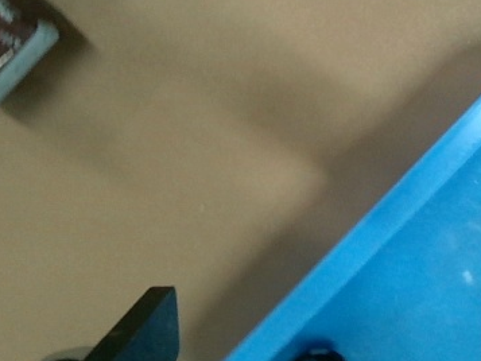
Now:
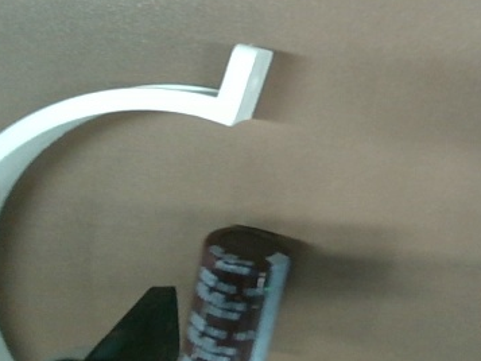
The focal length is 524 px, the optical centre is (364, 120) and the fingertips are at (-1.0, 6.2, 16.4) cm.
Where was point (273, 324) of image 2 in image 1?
[14, 84]
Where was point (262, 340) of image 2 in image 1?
out of view
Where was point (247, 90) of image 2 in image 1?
out of view
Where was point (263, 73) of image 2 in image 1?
out of view
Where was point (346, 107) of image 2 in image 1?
out of view
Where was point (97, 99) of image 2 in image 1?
out of view
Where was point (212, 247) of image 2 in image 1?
out of view
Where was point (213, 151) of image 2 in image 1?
out of view
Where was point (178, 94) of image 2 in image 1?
out of view
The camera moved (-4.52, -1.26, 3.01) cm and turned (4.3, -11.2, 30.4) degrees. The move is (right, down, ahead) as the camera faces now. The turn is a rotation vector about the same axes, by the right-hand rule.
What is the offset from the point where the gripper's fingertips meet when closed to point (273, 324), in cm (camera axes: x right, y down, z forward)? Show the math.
In image 1: (14, 84)
Lens distortion: small
With the camera's turn undone = (14, 84) rotated by (-4.3, 11.2, -30.4) degrees = (176, 264)
Disparity in x = 176 - 273 = -97 px
Pixels from centre = 176 - 364 = -188 px
Depth = (focal length × move right - pixels from centre × move ahead) / disparity = (524 × (-4.52) - (-188) × 3.01) / (-97) = (-2368.48 - (-565.88)) / (-97) = -1802.6 / (-97) = 18.6 cm
Right of the camera = (x - centre x) × depth / focal length = (273 - 364) × 18.6 / 524 = -3.2 cm
Down from the camera = (y - centre y) × depth / focal length = (324 - 120) × 18.6 / 524 = 7.2 cm
From the fingertips = (right, down, depth) - fingertips = (-3.2, 7.2, 18.6) - (-1.0, 6.2, 16.4) = (-2.2, 1.0, 2.2) cm
If I closed now, would that point be between the fingertips? no
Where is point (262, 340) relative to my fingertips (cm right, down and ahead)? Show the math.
In image 1: out of view, so can't triangulate
Estimated depth ≈ 17.6 cm
Right of the camera = (x - centre x) × depth / focal length = (262 - 364) × 17.6 / 524 = -3.4 cm
Down from the camera = (y - centre y) × depth / focal length = (340 - 120) × 17.6 / 524 = 7.4 cm
From the fingertips = (right, down, depth) - fingertips = (-3.4, 7.4, 17.6) - (-1.0, 6.2, 16.4) = (-2.4, 1.2, 1.2) cm
If I closed now, would that point be between the fingertips? maybe
